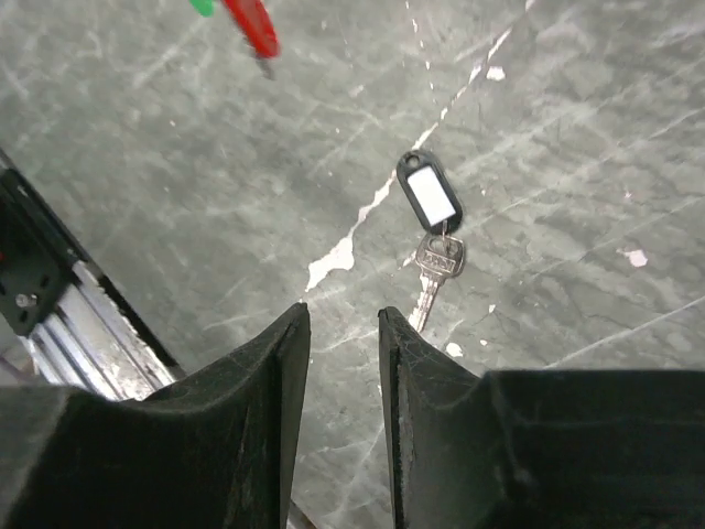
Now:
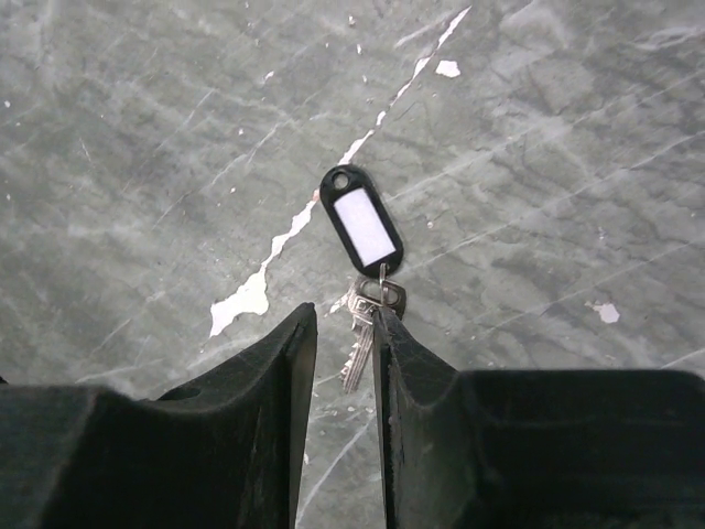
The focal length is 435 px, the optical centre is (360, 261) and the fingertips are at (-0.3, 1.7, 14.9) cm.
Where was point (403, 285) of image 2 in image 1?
[462, 241]
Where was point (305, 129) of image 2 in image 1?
[386, 125]
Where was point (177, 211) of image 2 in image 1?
[288, 192]
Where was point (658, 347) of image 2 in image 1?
[684, 286]
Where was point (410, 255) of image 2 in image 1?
[467, 216]
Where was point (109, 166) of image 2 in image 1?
[239, 162]
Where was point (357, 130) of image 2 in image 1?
[425, 123]
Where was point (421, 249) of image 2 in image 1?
[476, 212]
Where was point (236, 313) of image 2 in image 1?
[328, 269]
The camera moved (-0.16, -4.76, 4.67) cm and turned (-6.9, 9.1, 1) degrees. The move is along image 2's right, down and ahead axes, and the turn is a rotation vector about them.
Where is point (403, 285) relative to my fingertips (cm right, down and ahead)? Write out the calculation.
Same point in image 1: (462, 241)
Lens distortion: small
Corrected for the turn = (462, 241) rotated by (6.9, -9.1, -1) degrees = (391, 188)
Shift in y = 188 − 285 = -97 px
Pixels from centre = 188 − 261 = -73 px
Depth = (focal length × move down − pixels from centre × move ahead) / shift = (435 × (-4.76) − (-73) × 4.67) / (-97) = (-2070.6 − (-340.91)) / (-97) = -1729.69 / (-97) = 17.8 cm
Right of the camera = (x − centre x) × depth / focal length = (403 − 360) × 17.8 / 435 = 1.8 cm
Down from the camera = (y − centre y) × depth / focal length = (285 − 261) × 17.8 / 435 = 1.0 cm
Offset = (right, down, depth) − fingertips = (1.8, 1.0, 17.8) − (-0.3, 1.7, 14.9) = (2.1, -0.7, 2.9) cm
Would closing now pinch that exact spot? no
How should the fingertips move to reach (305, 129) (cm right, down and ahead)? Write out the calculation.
Same point in image 1: (386, 125)
Lens distortion: small
Corrected for the turn = (386, 125) rotated by (6.9, -9.1, -1) degrees = (313, 64)
Shift in y = 64 − 129 = -65 px
Pixels from centre = 64 − 261 = -197 px
Depth = (focal length × move down − pixels from centre × move ahead) / shift = (435 × (-4.76) − (-197) × 4.67) / (-65) = (-2070.6 − (-919.99)) / (-65) = -1150.61 / (-65) = 17.7 cm
Right of the camera = (x − centre x) × depth / focal length = (305 − 360) × 17.7 / 435 = -2.2 cm
Down from the camera = (y − centre y) × depth / focal length = (129 − 261) × 17.7 / 435 = -5.4 cm
Offset = (right, down, depth) − fingertips = (-2.2, -5.4, 17.7) − (-0.3, 1.7, 14.9) = (-1.9, -7.1, 2.8) cm
Would closing now pinch that exact spot? no
